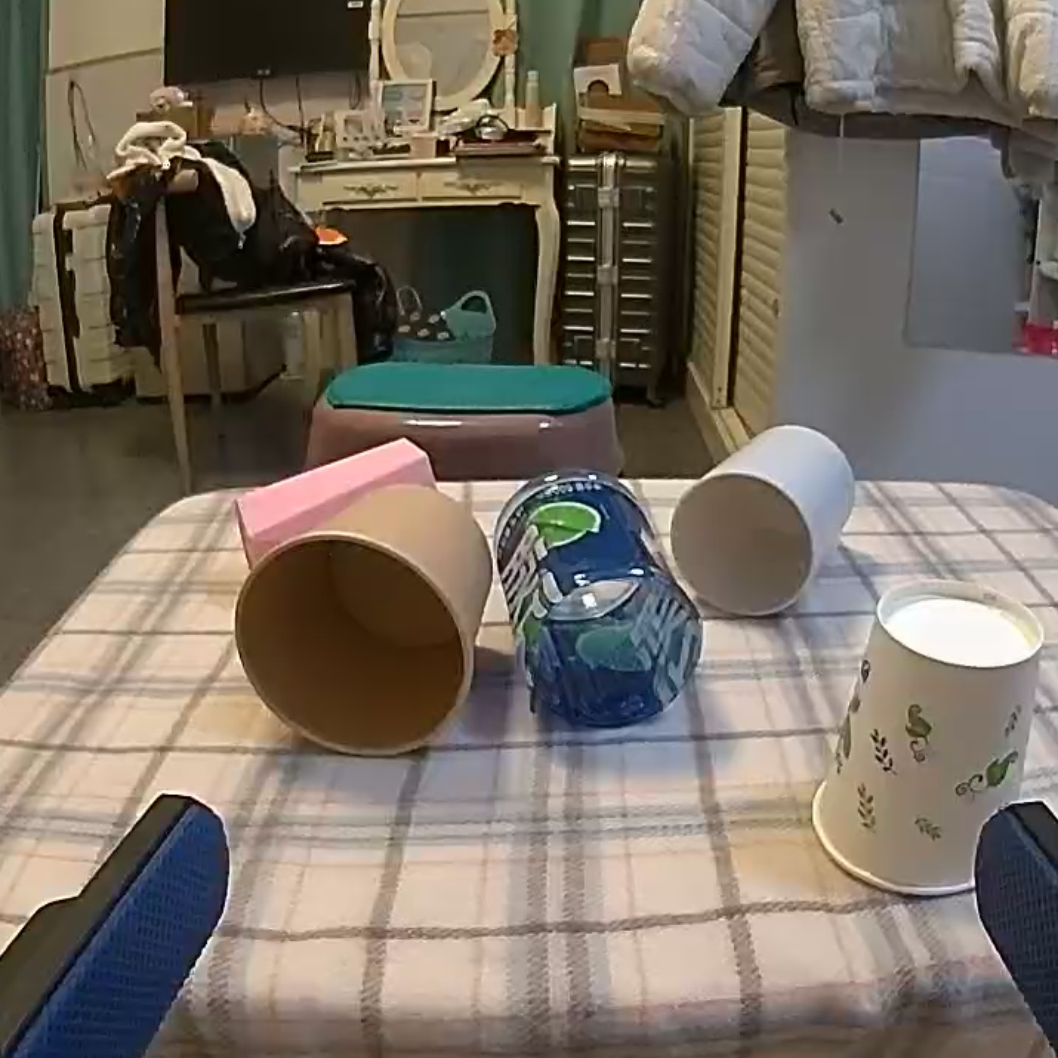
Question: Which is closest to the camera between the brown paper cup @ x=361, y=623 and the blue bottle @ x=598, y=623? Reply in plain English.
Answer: Of the two, the brown paper cup @ x=361, y=623 and the blue bottle @ x=598, y=623, the one nearest the camera is the blue bottle.

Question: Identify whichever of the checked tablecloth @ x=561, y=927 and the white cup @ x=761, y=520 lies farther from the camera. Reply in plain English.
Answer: Of the pair the checked tablecloth @ x=561, y=927 and the white cup @ x=761, y=520, the one farther out is the white cup.

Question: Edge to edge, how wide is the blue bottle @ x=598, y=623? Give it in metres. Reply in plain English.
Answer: In reality, the blue bottle @ x=598, y=623 is 0.061 m wide.

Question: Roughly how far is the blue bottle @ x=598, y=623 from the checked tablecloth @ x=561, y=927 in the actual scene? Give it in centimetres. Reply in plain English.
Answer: From the blue bottle @ x=598, y=623 to the checked tablecloth @ x=561, y=927 it is 11.3 cm.

